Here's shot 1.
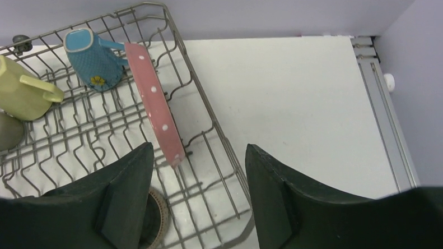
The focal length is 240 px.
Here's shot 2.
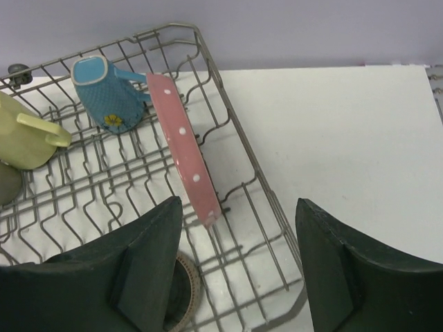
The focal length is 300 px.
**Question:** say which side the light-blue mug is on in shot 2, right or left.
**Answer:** Left.

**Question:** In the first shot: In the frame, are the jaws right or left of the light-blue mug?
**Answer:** Right.

